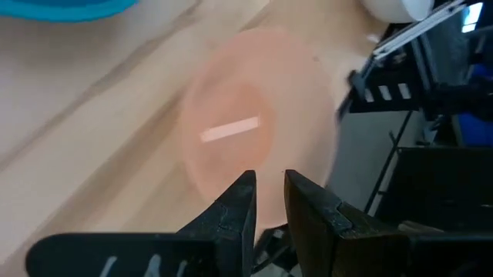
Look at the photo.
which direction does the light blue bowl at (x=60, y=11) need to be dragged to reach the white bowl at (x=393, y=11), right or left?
Right

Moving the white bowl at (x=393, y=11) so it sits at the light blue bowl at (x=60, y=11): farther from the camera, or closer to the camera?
Closer

